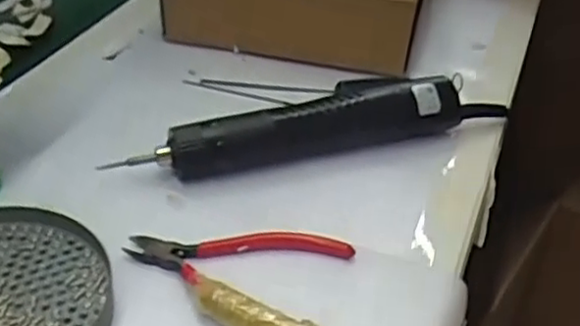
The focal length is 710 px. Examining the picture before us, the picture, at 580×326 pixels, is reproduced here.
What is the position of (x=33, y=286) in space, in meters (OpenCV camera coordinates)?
(-0.127, 0.061, 0.351)

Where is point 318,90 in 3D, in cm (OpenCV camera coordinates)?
(2.1, -5.3, 52.4)

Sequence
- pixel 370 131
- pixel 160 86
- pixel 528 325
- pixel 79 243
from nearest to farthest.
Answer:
pixel 79 243 → pixel 370 131 → pixel 160 86 → pixel 528 325

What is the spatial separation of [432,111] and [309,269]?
0.489 ft

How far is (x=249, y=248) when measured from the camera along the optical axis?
15.42 inches

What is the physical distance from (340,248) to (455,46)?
44.4 cm

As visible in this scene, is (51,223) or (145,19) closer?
(51,223)

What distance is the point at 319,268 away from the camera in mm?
390

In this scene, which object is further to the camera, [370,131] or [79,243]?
[370,131]

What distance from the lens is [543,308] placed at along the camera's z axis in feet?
4.318

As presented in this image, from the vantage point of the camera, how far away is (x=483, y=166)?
49.0cm

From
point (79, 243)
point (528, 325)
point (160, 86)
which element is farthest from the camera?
point (528, 325)

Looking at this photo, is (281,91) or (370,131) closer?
(370,131)

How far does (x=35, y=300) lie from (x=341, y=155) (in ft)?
0.687

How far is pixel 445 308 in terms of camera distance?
15.14 inches

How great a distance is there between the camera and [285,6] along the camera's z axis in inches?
22.16

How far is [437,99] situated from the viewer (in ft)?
1.543

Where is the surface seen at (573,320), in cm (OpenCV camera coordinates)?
(53.9, 29.9, 135.1)

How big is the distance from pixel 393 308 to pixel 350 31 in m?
0.284

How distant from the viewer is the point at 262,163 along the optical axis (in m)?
0.443

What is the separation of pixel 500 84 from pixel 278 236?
57.7 centimetres

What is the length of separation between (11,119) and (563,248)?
100.3 centimetres

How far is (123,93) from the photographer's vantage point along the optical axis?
0.518 metres
